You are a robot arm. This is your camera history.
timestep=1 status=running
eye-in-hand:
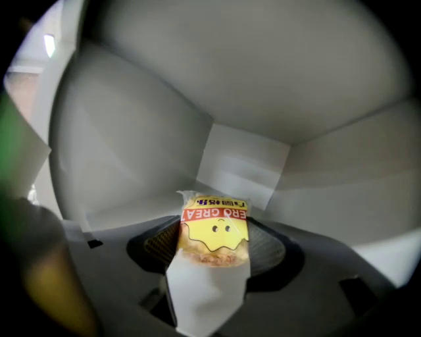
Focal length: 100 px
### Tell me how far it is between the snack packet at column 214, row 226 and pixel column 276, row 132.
24.9 centimeters.

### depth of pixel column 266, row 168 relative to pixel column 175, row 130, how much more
7.9 centimeters.

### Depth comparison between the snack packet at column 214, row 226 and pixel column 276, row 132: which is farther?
Pixel column 276, row 132.

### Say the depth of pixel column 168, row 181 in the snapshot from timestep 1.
25.5 centimeters.

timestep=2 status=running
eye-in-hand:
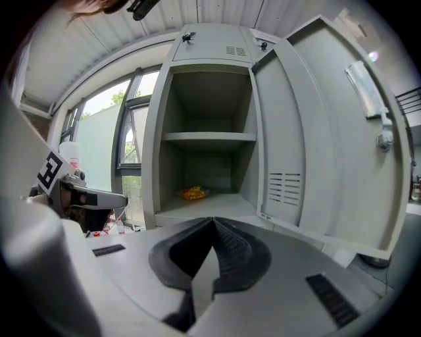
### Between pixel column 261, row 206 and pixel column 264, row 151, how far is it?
12.7 centimeters.

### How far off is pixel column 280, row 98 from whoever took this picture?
16.1 centimeters.

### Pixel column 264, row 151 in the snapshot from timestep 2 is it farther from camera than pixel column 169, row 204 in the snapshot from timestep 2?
No.

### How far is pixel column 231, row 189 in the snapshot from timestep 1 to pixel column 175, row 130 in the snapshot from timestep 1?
25.9 centimeters.

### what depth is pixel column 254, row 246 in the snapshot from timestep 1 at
7.0 centimeters.

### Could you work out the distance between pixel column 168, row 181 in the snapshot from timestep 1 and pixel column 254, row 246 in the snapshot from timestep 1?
24.5 centimeters.

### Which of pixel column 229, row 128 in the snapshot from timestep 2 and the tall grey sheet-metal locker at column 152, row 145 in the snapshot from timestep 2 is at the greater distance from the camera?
Pixel column 229, row 128 in the snapshot from timestep 2.

